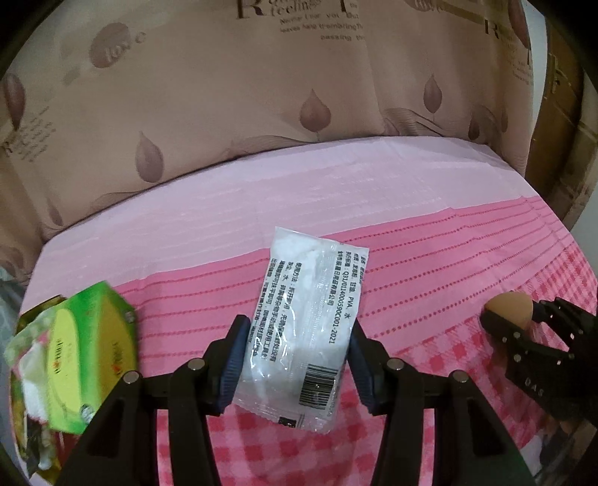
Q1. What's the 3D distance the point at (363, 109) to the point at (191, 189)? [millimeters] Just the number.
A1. 303

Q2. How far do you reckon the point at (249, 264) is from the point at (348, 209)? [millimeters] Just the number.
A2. 129

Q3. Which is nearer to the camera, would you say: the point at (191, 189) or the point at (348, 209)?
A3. point at (348, 209)

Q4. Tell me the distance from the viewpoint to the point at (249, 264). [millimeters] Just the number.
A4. 221

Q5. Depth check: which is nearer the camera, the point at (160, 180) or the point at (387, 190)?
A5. point at (387, 190)

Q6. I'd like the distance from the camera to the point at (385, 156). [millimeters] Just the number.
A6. 324

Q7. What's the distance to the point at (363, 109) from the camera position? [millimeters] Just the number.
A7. 308

